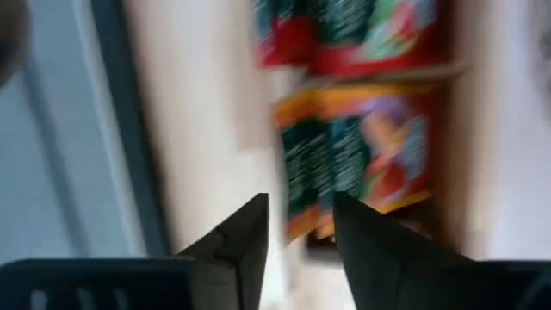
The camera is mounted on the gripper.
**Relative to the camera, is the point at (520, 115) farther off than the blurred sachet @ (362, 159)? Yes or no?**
Yes.

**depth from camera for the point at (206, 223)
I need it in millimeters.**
224

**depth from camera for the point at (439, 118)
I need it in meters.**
0.118

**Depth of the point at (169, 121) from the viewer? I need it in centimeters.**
21.5

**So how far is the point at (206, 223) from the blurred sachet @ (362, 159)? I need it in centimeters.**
15.0

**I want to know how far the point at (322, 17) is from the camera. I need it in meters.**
0.102

